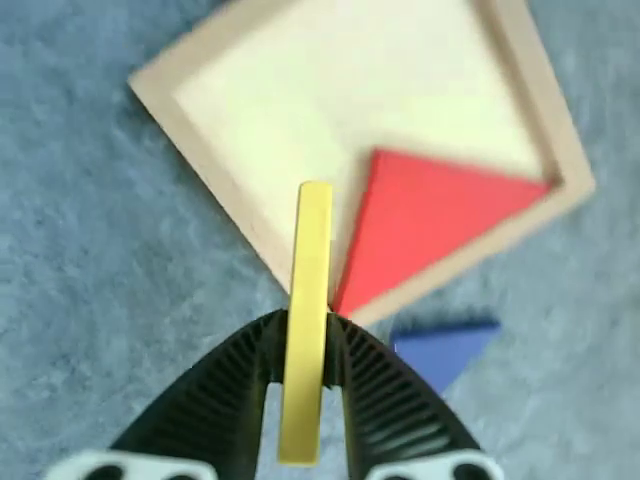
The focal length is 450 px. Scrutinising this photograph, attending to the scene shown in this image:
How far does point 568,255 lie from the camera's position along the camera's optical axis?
191 millimetres

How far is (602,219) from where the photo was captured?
18.7cm

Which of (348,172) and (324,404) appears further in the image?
(324,404)

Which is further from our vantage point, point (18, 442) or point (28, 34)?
point (18, 442)

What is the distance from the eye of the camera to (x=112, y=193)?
16.6 centimetres

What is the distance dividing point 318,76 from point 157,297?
0.344ft

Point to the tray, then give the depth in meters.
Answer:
(229, 190), 0.164 meters

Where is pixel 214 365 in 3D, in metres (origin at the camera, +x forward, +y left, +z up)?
(0.098, 0.026, -0.027)

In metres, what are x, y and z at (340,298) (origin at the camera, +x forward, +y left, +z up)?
(0.178, -0.003, -0.023)

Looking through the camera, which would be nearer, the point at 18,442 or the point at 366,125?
the point at 366,125

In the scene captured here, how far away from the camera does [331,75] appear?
158mm

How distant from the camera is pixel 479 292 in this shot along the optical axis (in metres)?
0.192

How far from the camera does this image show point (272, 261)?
172 mm

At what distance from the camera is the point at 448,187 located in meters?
0.169

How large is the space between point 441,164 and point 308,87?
5.6cm

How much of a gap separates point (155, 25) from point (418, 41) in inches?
3.52

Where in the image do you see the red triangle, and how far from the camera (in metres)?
[429, 216], 0.170 metres

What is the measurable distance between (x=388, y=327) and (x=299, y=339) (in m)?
0.092

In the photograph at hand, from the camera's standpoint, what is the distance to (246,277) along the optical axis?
18.0 cm
